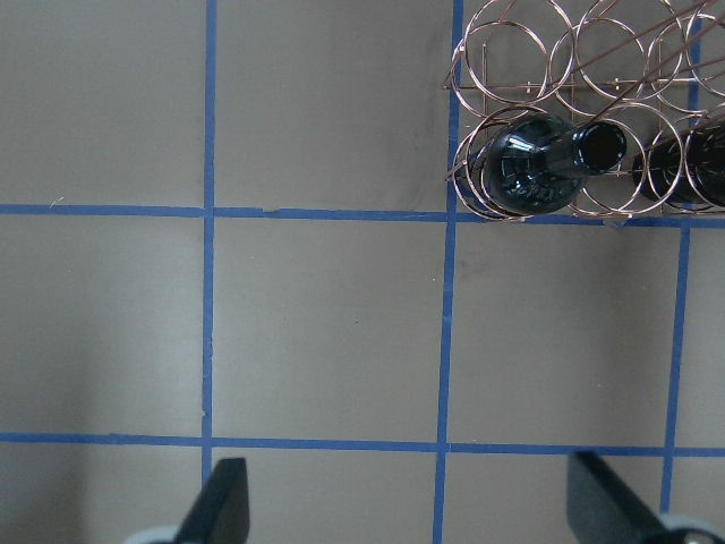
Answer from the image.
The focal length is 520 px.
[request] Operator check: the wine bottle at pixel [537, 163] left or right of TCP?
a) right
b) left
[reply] a
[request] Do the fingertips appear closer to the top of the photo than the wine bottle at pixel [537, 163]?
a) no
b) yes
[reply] a
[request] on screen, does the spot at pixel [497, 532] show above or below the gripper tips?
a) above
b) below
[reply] b
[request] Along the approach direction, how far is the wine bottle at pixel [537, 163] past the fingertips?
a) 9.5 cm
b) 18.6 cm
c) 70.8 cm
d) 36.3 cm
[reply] b
